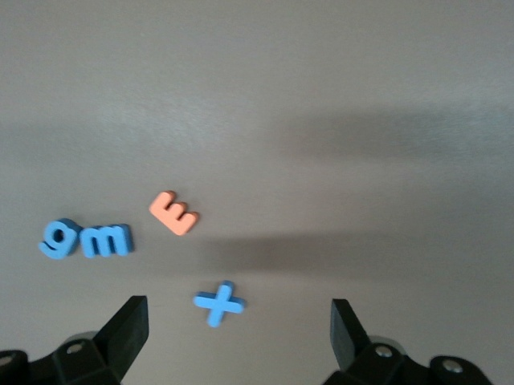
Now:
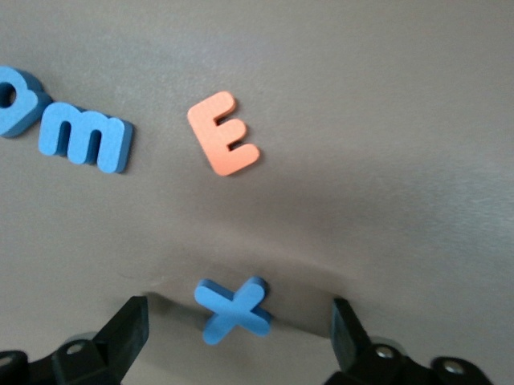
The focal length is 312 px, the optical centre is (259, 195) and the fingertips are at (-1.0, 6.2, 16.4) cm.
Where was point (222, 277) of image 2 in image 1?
[207, 288]
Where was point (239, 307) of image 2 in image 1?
[221, 301]
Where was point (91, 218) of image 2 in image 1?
[125, 281]
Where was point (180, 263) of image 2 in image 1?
[181, 288]
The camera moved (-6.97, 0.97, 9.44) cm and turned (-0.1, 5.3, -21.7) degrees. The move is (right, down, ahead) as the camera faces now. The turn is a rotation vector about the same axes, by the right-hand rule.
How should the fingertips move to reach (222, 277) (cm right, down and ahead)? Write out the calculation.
Match in image 1: (207, 288)
Lens distortion: small
Without the rotation = (207, 288) rotated by (0.1, -5.3, 21.7) degrees = (146, 258)
Disparity in x = 146 - 222 = -76 px
Pixels from centre = 146 - 259 = -113 px
Depth = (focal length · move right - pixels from centre · move ahead) / disparity = (312 · (-6.97) - (-113) · 9.44) / (-76) = (-2174.64 - (-1066.72)) / (-76) = -1107.92 / (-76) = 14.6 cm
Right of the camera = (x - centre x) · depth / focal length = (222 - 259) · 14.6 / 312 = -1.7 cm
Down from the camera = (y - centre y) · depth / focal length = (277 - 195) · 14.6 / 312 = 3.8 cm
From the fingertips = (right, down, depth) - fingertips = (-1.7, 3.8, 14.6) - (-1.0, 6.2, 16.4) = (-0.7, -2.4, -1.8) cm
Between the fingers? no
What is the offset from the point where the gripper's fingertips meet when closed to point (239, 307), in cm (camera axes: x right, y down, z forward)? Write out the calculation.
Match in image 1: (221, 301)
Lens distortion: small
Without the rotation = (221, 301) rotated by (0.1, -5.3, 21.7) degrees = (155, 275)
Disparity in x = 155 - 239 = -84 px
Pixels from centre = 155 - 259 = -104 px
Depth = (focal length · move right - pixels from centre · move ahead) / disparity = (312 · (-6.97) - (-104) · 9.44) / (-84) = (-2174.64 - (-981.76)) / (-84) = -1192.88 / (-84) = 14.2 cm
Right of the camera = (x - centre x) · depth / focal length = (239 - 259) · 14.2 / 312 = -0.9 cm
Down from the camera = (y - centre y) · depth / focal length = (307 - 195) · 14.2 / 312 = 5.1 cm
From the fingertips = (right, down, depth) - fingertips = (-0.9, 5.1, 14.2) - (-1.0, 6.2, 16.4) = (0.1, -1.1, -2.2) cm
Between the fingers? maybe
